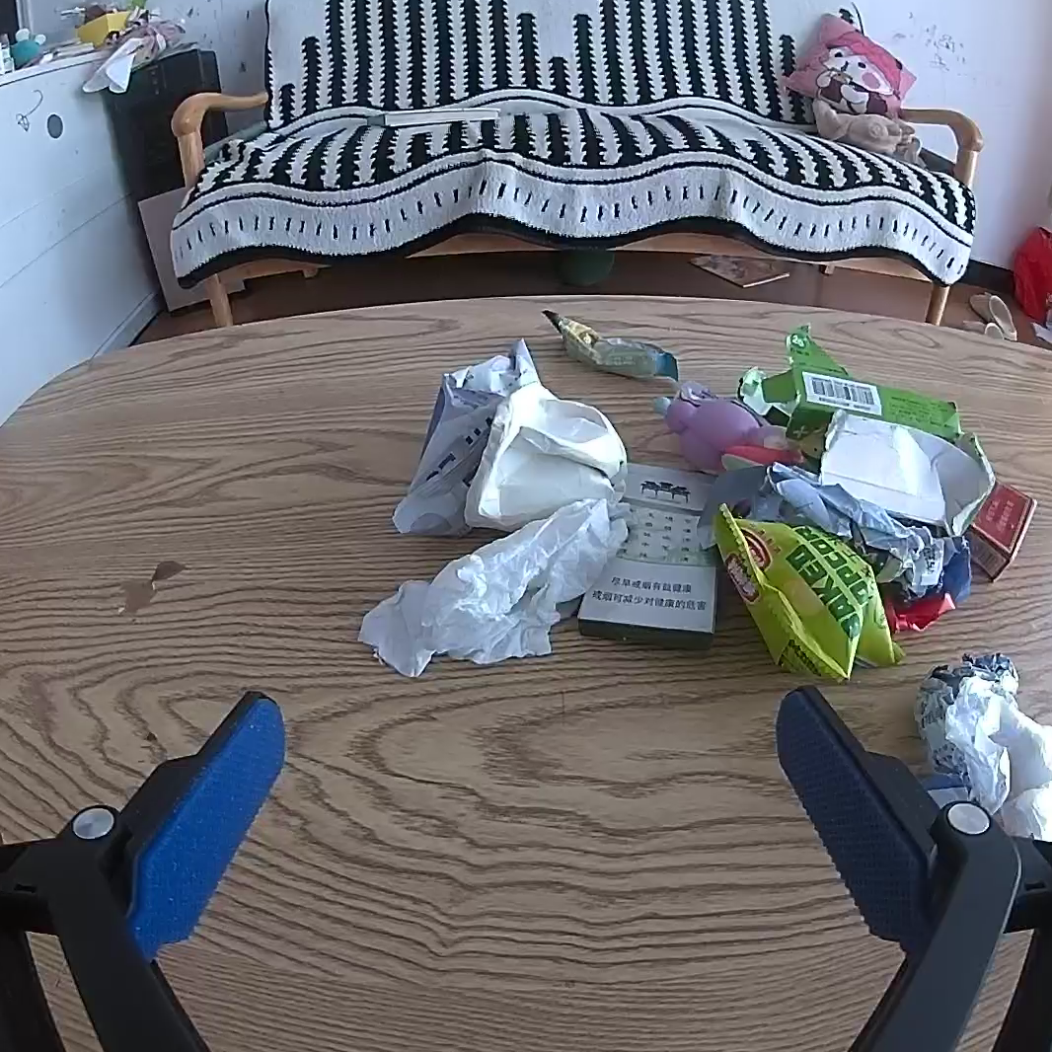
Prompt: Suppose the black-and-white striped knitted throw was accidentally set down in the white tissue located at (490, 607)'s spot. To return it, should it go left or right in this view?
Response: right

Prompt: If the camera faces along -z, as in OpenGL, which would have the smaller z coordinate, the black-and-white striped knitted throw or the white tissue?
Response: the black-and-white striped knitted throw

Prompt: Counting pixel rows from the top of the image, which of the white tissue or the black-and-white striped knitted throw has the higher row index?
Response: the white tissue

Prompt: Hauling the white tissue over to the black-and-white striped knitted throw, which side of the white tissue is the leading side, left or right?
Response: right

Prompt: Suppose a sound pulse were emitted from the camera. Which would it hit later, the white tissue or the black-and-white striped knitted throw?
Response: the black-and-white striped knitted throw

